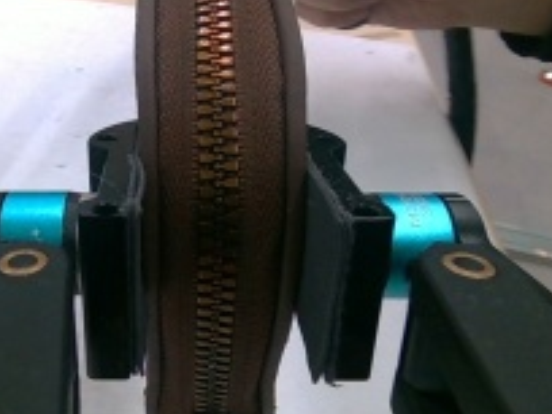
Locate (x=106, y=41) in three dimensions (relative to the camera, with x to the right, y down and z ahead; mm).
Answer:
(-124, -121, 411)

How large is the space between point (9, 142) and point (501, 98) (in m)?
1.88

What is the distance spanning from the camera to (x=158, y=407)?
0.11 metres

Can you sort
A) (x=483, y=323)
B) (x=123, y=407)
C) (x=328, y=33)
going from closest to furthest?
(x=483, y=323), (x=123, y=407), (x=328, y=33)

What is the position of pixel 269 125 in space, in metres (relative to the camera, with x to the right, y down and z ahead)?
(-0.001, -0.012, 0.090)

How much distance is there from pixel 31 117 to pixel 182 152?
274 mm

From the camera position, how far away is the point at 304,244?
95 millimetres

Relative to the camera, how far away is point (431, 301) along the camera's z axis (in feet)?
0.25

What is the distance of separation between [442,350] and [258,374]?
4.0cm

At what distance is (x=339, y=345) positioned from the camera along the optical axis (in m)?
0.09

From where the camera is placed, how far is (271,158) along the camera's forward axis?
9.1 centimetres

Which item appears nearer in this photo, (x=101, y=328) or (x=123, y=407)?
(x=101, y=328)

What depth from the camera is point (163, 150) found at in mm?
88

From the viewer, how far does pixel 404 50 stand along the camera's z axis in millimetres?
483

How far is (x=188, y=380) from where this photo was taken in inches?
4.03

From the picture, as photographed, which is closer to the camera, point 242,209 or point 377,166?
point 242,209

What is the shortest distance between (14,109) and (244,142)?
11.23 inches

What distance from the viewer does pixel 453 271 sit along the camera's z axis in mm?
78

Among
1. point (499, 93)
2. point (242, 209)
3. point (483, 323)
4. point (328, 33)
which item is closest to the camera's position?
point (483, 323)

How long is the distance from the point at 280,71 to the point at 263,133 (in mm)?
10

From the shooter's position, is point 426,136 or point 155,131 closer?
point 155,131

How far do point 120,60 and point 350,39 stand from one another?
19.1cm

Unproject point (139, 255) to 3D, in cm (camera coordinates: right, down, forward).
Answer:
(-2.0, 0.7, 8.3)
